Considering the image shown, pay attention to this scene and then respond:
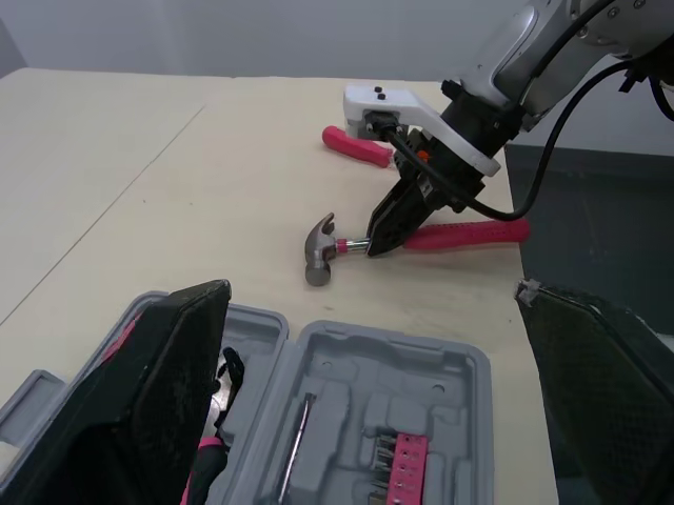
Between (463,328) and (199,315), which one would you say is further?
(463,328)

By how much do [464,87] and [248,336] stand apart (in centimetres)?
21.8

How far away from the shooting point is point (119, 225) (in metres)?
0.391

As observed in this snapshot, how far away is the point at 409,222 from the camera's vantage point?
0.312 m

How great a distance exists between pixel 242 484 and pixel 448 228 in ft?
0.762

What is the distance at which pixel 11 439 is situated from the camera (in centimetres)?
22.8

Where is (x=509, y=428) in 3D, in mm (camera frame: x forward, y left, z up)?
(235, -97, -100)

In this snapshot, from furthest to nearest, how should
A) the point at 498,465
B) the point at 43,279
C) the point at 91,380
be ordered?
the point at 43,279 > the point at 498,465 > the point at 91,380

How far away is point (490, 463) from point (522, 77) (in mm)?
219

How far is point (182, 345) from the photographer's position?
0.071 m

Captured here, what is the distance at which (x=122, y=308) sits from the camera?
0.316m

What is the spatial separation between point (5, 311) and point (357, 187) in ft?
1.030

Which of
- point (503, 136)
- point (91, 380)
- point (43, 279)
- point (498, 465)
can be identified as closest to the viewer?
point (91, 380)

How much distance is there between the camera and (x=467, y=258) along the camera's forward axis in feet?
1.089

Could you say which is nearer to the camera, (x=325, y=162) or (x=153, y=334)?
(x=153, y=334)

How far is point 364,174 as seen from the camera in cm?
42.6

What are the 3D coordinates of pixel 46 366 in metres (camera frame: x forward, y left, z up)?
(0.280, 0.201, -0.077)

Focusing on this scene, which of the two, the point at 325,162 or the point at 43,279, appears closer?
the point at 43,279

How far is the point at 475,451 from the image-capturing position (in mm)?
213

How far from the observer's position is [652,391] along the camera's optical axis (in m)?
0.060

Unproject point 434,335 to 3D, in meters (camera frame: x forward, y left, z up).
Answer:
(0.284, -0.065, -0.055)

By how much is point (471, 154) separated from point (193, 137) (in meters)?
0.369

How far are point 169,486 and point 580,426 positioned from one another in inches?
2.86
